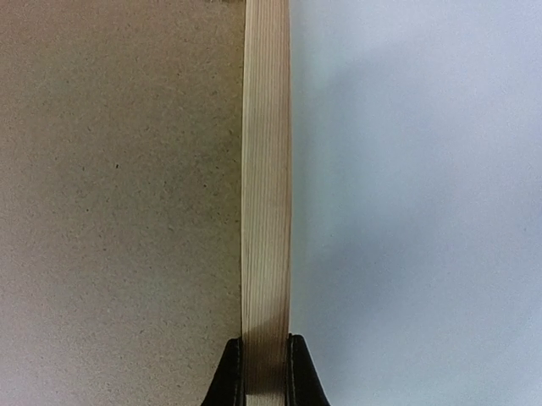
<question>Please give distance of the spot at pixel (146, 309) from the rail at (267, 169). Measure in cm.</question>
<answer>7.3</answer>
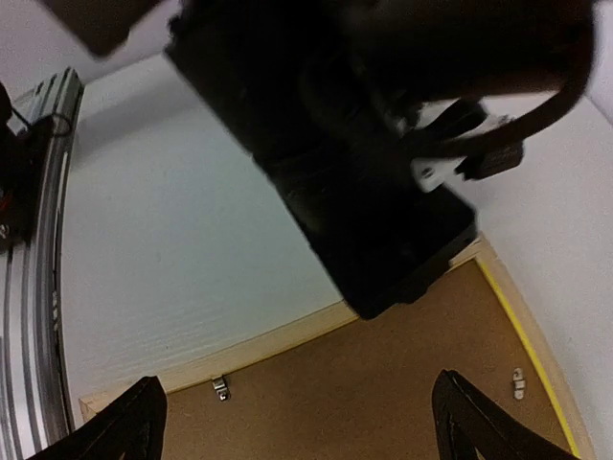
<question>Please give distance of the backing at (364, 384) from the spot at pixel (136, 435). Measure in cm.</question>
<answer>14.8</answer>
